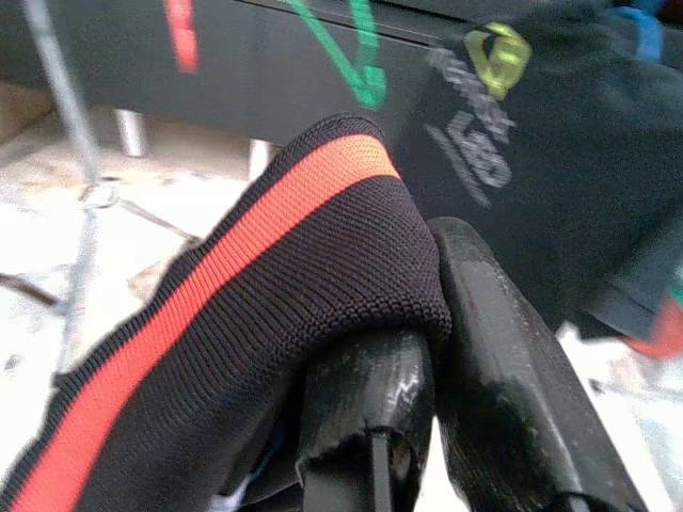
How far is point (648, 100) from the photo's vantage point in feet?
1.166

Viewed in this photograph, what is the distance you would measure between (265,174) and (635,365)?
4.472 feet

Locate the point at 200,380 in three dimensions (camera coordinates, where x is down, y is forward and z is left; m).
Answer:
(0.021, 0.070, 0.023)

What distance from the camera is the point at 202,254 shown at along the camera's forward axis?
0.082 metres

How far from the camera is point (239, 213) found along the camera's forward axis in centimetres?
7.9

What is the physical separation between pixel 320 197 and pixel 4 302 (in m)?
1.139

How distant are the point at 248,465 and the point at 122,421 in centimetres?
2.7

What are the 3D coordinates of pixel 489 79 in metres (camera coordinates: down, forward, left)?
(-0.197, 0.493, -0.166)

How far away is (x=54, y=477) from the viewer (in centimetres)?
9.0

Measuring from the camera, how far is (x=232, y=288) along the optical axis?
0.073m

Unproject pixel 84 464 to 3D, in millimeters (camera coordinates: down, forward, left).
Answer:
(43, 87, 52)

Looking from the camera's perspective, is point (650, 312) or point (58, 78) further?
point (58, 78)

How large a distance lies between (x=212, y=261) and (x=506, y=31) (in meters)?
0.489

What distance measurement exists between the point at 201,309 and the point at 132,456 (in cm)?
3.0

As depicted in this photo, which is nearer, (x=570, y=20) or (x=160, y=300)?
(x=160, y=300)

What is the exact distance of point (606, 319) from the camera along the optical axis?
0.373 meters

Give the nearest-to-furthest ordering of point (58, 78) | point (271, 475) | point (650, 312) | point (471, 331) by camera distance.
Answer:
point (471, 331)
point (271, 475)
point (650, 312)
point (58, 78)

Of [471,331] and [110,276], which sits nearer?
[471,331]

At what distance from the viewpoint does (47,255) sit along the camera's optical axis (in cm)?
104.8

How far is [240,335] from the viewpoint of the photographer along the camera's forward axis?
0.067 metres

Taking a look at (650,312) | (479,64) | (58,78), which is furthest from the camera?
(58,78)

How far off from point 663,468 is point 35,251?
152.8 cm

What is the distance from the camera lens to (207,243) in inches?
3.21
